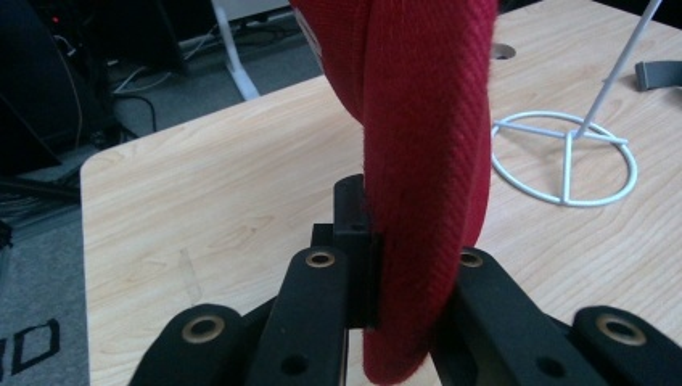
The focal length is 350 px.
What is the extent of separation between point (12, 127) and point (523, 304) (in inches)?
57.77

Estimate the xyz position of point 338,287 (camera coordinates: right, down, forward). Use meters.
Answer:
(0.000, 0.018, 0.066)

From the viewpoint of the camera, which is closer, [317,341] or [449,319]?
[317,341]

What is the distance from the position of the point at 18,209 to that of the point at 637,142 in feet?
5.092

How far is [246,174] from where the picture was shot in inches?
14.24

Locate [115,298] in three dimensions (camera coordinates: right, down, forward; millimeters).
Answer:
(-182, 84, 279)

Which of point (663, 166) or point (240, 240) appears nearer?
point (240, 240)

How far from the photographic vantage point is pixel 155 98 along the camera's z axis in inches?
62.36

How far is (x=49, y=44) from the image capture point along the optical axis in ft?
3.593

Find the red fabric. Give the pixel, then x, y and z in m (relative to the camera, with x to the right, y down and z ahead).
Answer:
[427, 121], at (0.015, -0.013, 0.063)

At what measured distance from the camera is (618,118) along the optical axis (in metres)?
0.384

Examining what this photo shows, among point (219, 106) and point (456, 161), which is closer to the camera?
point (456, 161)

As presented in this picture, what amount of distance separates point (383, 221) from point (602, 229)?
300 mm

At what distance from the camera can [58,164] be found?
1.245 metres

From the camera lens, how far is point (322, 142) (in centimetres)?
38.8

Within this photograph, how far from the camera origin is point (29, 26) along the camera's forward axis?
1.052 metres

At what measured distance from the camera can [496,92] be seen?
1.415 feet

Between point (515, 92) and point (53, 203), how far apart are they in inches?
55.07
